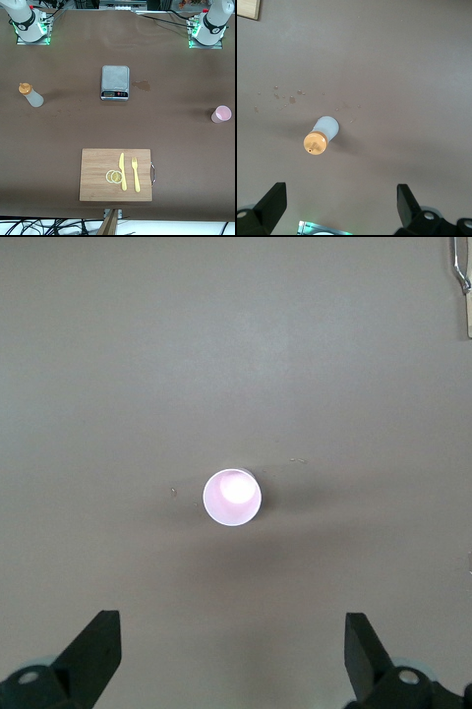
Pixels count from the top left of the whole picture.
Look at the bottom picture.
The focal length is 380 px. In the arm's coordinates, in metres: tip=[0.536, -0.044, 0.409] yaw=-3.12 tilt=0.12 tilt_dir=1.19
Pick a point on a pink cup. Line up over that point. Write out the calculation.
Pink cup: at (232, 498)
Going straight down, the gripper lands at: (265, 463)
Offset right in the image ≈ -0.049 m
Offset up in the image ≈ -0.051 m
Image right, in the arm's axes = (cos(yaw), sin(yaw)) = (cos(-3.12), sin(-3.12)) = (-1.000, -0.022)
Image up, in the arm's axes = (-sin(yaw), cos(yaw)) = (0.022, -1.000)
Move = offset right × image right + offset up × image up = -0.049 × (-1.000, -0.022) + (-0.051) × (0.022, -1.000) = (0.048, 0.052) m
Target = tip + move = (0.536, -0.044) + (0.048, 0.052) = (0.584, 0.008) m
Length of the move = √(0.048² + 0.052²) = 0.071 m
Lined up before the move (within 0.02 m)? 0.071 ≥ 0.02, so no
